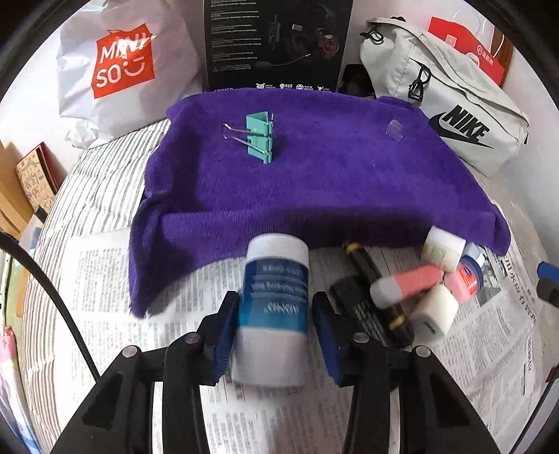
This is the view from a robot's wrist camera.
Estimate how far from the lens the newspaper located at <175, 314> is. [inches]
4.7in
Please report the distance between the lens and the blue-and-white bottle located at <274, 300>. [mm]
95mm
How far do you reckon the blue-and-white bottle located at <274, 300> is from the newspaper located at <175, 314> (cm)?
6.9cm
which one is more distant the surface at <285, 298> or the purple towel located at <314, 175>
the purple towel located at <314, 175>
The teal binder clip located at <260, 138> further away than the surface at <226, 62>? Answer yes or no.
no
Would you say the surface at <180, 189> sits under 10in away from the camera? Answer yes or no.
yes
